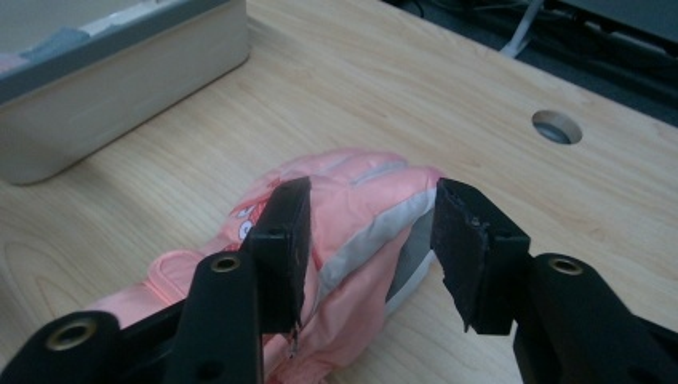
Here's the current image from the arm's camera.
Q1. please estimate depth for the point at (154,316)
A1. 67 millimeters

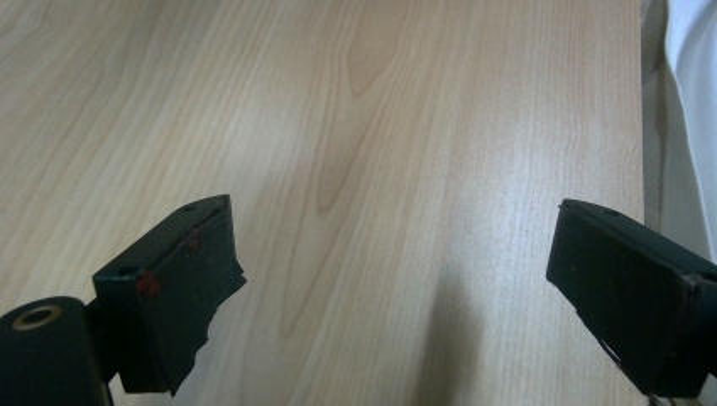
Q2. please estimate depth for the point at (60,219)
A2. 154 millimeters

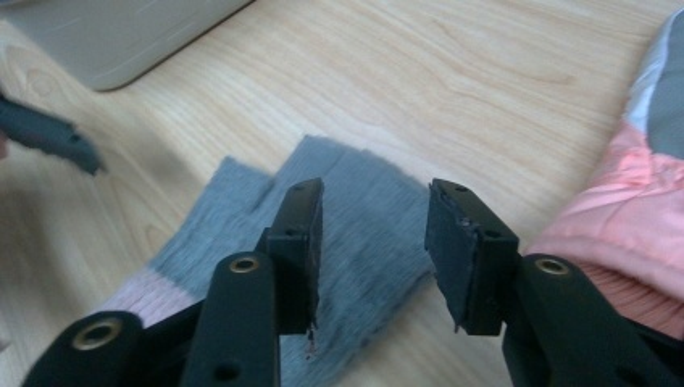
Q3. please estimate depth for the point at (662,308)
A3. 98 millimeters

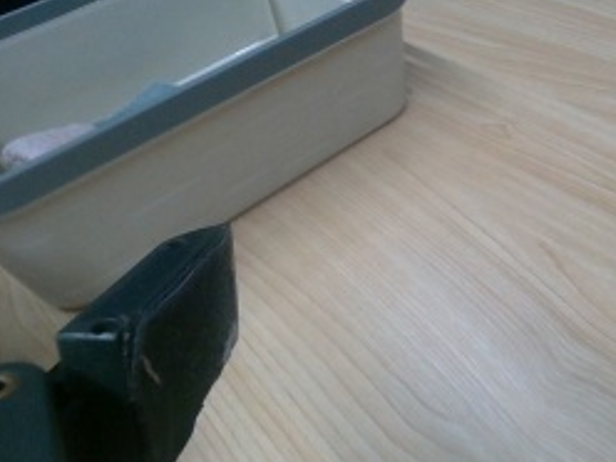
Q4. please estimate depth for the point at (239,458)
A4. 219 millimeters

